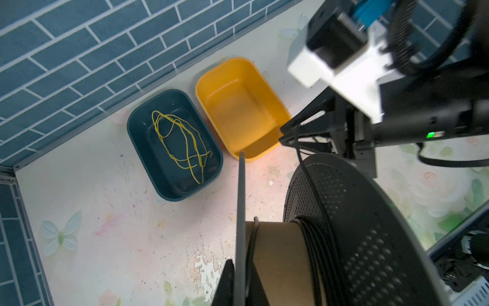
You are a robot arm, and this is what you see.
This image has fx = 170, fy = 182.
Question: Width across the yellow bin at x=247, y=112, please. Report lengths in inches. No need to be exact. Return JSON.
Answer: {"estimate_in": 7}

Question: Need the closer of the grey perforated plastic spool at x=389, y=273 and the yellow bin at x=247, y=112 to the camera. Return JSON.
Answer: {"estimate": "grey perforated plastic spool"}

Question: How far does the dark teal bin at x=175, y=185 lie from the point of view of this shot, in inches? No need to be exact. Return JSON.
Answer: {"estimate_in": 17}

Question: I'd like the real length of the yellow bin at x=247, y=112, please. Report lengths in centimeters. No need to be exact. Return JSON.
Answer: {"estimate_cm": 24}

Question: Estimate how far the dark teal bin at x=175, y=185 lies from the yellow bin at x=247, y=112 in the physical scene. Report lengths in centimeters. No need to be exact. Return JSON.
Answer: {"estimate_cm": 26}

